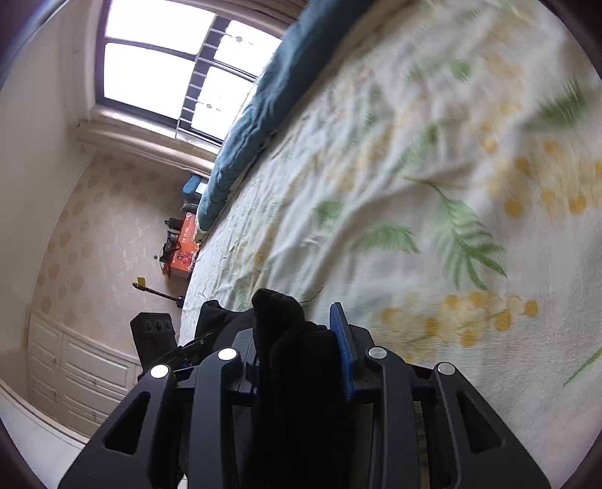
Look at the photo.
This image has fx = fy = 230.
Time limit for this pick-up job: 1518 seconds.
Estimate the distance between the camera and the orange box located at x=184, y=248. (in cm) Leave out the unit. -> 175.9
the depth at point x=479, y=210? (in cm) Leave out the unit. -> 7.6
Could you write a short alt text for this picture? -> Gripper holding black fabric beside a bed
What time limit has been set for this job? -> 1518 seconds
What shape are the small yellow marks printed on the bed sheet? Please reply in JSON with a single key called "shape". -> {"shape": "round"}
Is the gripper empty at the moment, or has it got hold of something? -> It has black fabric between its jaws.
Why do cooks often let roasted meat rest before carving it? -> Resting helps the meat hold on to its juices, so less runs out when it is cut.
